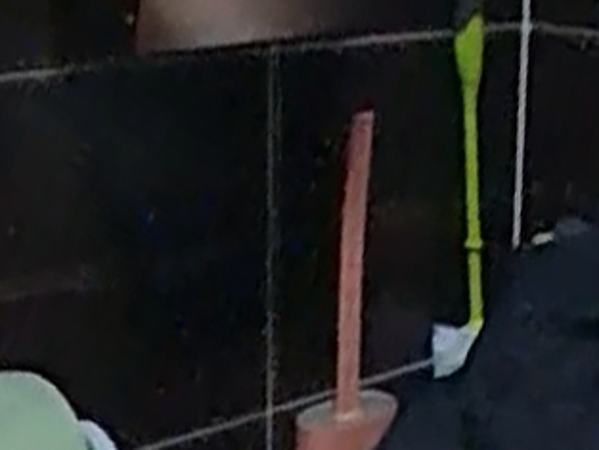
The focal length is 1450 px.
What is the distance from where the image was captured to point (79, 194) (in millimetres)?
1228

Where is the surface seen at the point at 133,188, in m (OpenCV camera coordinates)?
(-0.139, -0.031, 1.226)

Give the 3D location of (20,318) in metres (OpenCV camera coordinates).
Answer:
(-0.247, 0.083, 1.304)

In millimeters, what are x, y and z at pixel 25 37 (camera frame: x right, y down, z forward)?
(-205, -141, 1099)

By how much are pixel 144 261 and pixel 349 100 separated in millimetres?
238

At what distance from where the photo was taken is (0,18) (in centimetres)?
110.1

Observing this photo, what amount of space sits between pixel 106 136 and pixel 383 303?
0.531m

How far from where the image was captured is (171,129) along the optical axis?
1.157 metres

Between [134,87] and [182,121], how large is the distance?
6.0 centimetres

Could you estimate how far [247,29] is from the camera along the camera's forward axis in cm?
109.2

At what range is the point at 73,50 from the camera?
42.69 inches

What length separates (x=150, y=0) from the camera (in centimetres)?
104.1

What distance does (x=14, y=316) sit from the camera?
4.253ft

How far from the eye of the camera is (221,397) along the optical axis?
1.290 meters

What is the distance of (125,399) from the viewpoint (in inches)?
51.00
